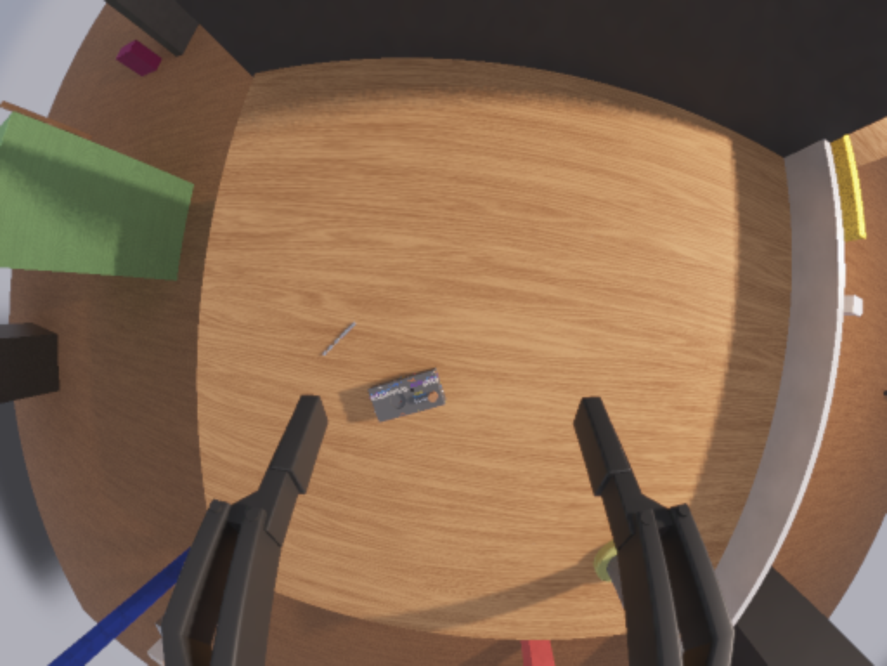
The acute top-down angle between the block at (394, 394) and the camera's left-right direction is 18 deg.
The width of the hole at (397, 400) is 2.1 cm.
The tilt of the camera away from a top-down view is 5 deg.
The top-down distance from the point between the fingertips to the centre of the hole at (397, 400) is 11.0 cm.
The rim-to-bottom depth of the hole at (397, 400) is 0.3 cm.
